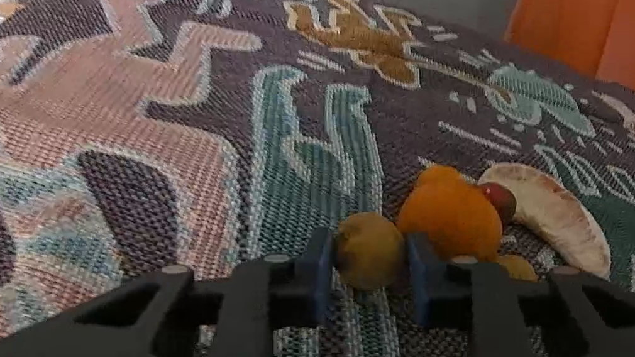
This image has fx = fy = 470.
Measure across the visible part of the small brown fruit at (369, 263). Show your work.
True size: about 2.5 cm
Edges: (369, 212), (369, 291)
Size in the image = 291 - 212 = 79 px
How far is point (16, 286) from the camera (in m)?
0.112
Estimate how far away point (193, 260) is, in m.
0.154
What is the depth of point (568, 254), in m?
0.219
